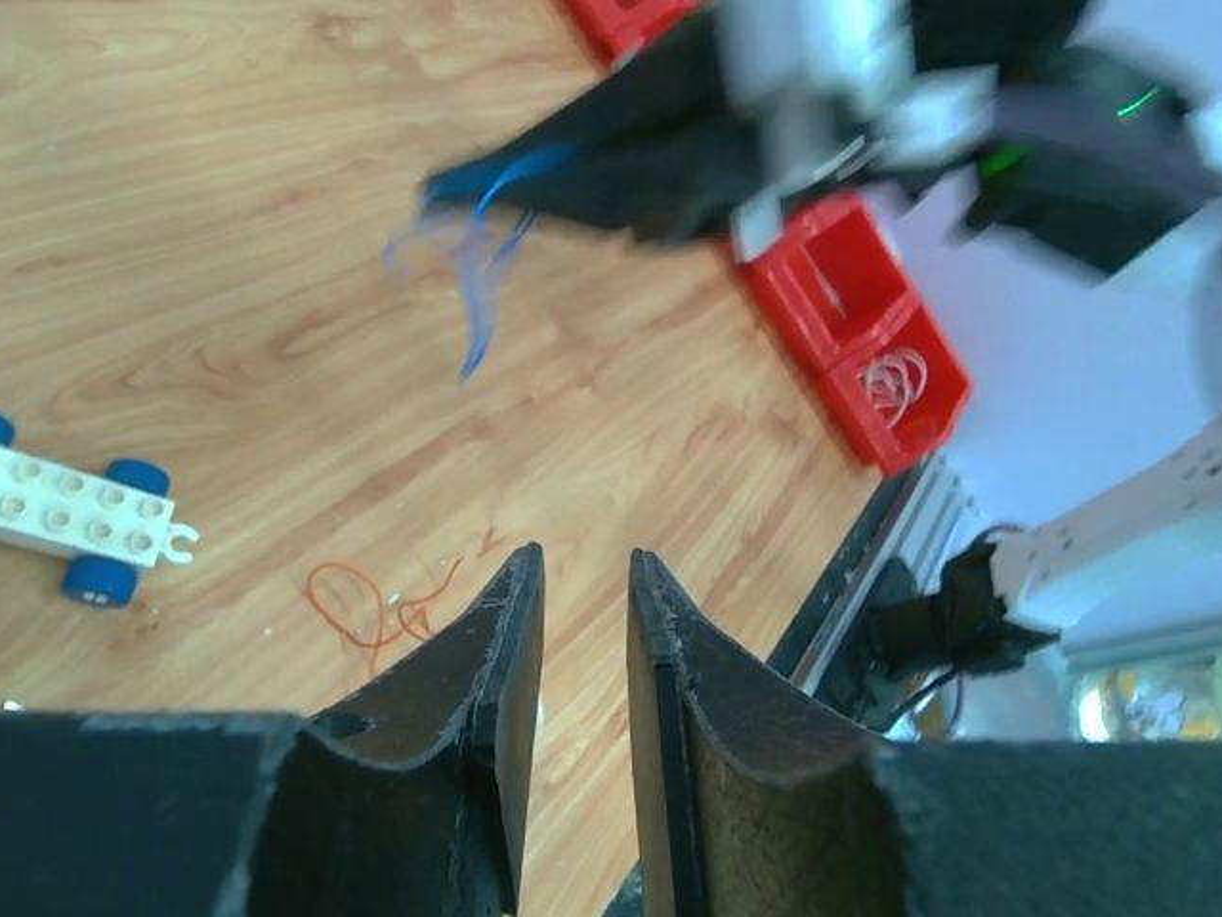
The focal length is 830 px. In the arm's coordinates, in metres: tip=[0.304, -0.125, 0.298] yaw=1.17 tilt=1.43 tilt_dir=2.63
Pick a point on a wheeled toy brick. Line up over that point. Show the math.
Wheeled toy brick: pixel (25, 505)
Where the gripper would land: (186, 764)
Offset right in the picture ≈ -0.089 m
Offset up in the picture ≈ 0.085 m
Picture right, in the arm's axes = (cos(yaw), sin(yaw)) = (cos(1.17), sin(1.17)) = (0.390, 0.921)
Picture up, in the arm's axes = (-sin(yaw), cos(yaw)) = (-0.921, 0.390)
Move = offset right * picture right + offset up * picture up = -0.089 * (0.390, 0.921) + 0.085 * (-0.921, 0.390) = (-0.113, -0.049) m
Goal = tip + move = (0.304, -0.125) + (-0.113, -0.049) = (0.191, -0.174) m
Length of the move = sqrt((-0.113)^2 + (-0.049)^2) = 0.123 m
Lined up already (within 0.02 m)? 0.123 >= 0.02, so no
